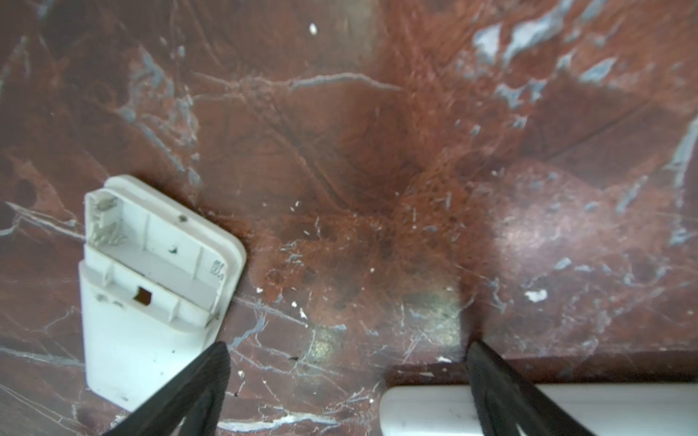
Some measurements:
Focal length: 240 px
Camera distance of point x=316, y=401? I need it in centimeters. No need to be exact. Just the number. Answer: 13
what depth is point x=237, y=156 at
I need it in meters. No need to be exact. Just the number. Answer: 0.08
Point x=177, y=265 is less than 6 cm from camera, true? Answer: no
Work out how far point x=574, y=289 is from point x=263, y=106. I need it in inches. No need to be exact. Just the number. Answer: 4
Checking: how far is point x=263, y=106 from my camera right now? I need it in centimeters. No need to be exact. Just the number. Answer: 7
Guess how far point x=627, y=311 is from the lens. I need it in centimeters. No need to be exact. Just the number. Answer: 8
